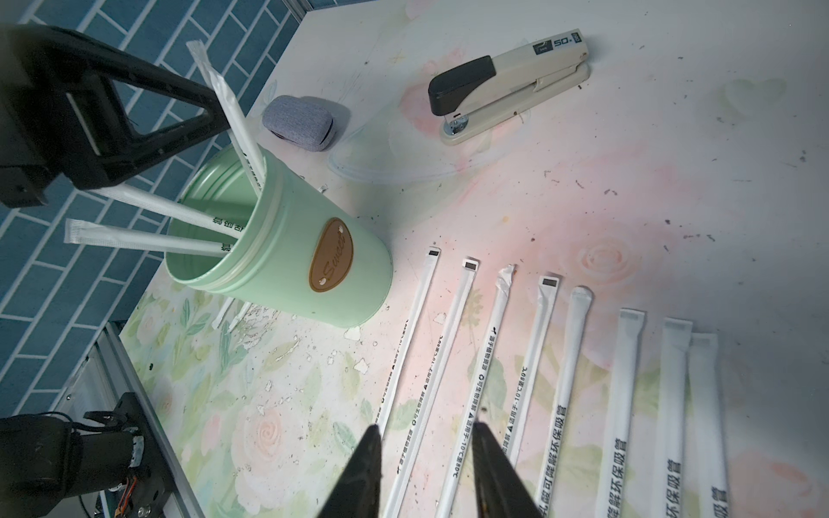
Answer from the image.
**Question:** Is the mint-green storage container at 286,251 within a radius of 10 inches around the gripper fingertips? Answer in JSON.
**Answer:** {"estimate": true}

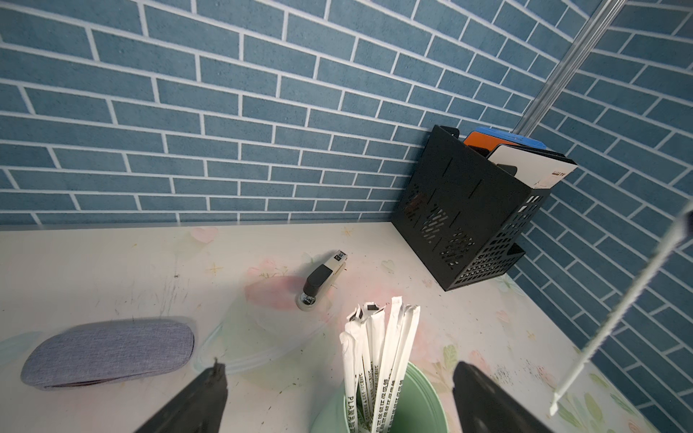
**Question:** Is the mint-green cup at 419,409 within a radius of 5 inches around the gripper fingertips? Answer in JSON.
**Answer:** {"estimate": false}

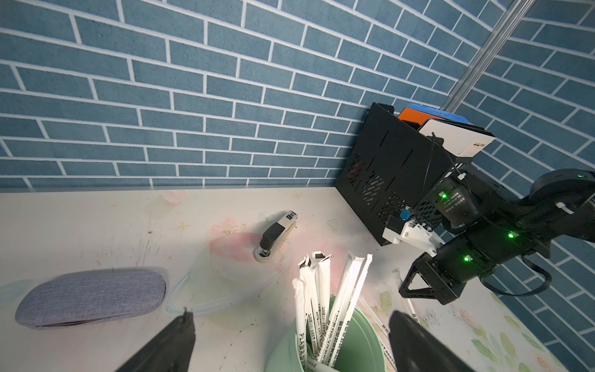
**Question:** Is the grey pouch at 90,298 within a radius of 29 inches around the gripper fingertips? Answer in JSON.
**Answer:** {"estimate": true}

